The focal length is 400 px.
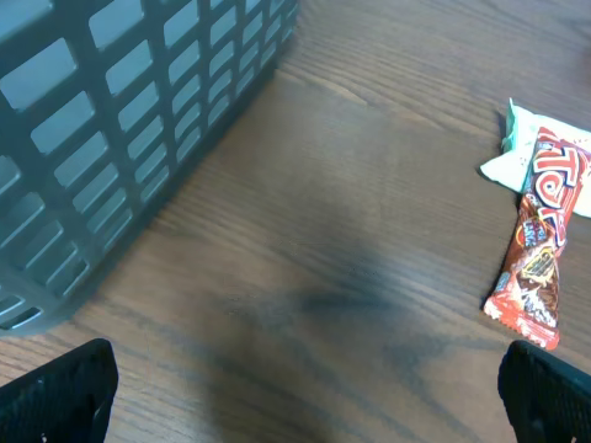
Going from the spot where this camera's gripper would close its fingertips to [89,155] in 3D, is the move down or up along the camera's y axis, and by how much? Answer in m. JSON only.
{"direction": "up", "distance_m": 0.062}

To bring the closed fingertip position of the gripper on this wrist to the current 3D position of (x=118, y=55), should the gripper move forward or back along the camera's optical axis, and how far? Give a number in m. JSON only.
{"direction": "forward", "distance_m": 0.061}

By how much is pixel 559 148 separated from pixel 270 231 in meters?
0.250

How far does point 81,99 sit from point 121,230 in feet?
0.332

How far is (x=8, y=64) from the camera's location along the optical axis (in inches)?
4.60

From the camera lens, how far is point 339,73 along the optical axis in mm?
382

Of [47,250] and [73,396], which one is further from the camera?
[47,250]

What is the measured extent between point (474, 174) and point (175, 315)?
26.5 cm

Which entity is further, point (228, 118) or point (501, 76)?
point (501, 76)

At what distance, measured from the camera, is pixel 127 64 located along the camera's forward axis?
0.538ft

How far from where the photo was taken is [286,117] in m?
0.347

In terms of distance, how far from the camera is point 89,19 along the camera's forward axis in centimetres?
13.5

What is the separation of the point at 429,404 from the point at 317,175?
18.1 cm

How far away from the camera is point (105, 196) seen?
0.664ft

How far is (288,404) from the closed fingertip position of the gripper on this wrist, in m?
0.162

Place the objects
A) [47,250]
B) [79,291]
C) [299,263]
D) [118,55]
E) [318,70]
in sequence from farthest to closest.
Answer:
[318,70], [299,263], [79,291], [47,250], [118,55]

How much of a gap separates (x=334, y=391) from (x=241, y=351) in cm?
6.2

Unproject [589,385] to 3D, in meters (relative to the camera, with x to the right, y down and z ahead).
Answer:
(0.052, 0.029, 0.068)

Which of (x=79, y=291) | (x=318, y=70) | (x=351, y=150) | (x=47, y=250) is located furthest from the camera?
(x=318, y=70)

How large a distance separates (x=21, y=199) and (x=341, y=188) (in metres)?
0.216

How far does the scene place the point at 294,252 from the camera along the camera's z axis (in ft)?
0.937

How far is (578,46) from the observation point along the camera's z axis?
0.453m

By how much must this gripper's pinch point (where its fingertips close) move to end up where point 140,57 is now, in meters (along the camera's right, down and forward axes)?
(-0.066, -0.103, 0.074)

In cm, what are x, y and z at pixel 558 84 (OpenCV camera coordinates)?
(27.8, -14.5, 41.3)

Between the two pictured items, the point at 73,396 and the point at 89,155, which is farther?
the point at 89,155

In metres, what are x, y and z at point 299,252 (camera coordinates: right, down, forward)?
(0.003, 0.022, 0.286)

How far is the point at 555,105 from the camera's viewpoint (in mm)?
397
